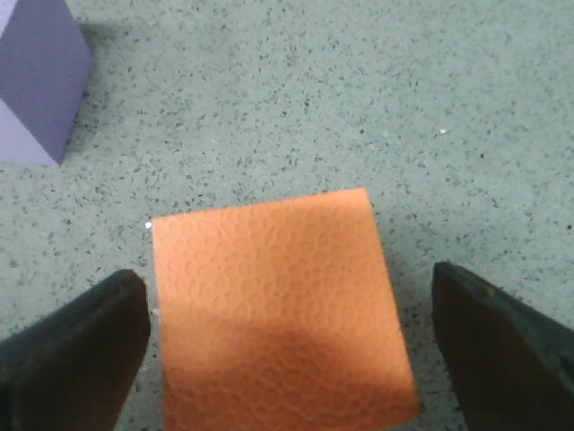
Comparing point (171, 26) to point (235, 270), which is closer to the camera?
point (235, 270)

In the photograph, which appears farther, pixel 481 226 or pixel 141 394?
pixel 481 226

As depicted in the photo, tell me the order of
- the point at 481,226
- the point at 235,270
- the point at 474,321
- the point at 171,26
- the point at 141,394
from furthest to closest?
the point at 171,26, the point at 481,226, the point at 141,394, the point at 235,270, the point at 474,321

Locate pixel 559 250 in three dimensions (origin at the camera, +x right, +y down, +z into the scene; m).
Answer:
(0.111, 0.022, 0.181)

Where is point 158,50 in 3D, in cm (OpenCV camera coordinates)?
(-6.3, -7.1, 21.6)

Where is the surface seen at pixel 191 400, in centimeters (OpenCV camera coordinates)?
(-2.1, 4.5, 9.8)

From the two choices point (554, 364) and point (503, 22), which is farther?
point (503, 22)

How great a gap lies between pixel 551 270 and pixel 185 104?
170 millimetres

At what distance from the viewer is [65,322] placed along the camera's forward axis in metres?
0.077

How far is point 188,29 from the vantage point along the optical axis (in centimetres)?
22.2

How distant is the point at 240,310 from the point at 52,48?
5.28 inches

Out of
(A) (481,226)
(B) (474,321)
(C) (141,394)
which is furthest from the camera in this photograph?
(A) (481,226)

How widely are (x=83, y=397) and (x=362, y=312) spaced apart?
0.062 meters

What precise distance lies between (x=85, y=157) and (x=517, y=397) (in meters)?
0.177

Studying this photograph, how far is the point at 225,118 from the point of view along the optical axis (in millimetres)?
201

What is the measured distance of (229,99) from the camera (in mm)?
206

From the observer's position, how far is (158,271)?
109mm

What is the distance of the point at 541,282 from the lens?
0.175 meters

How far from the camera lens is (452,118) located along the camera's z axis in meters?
0.206

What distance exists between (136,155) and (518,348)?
0.162m

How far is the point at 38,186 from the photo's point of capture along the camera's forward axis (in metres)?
0.183

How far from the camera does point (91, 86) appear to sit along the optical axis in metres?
0.205

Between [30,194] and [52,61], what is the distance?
5.4 centimetres
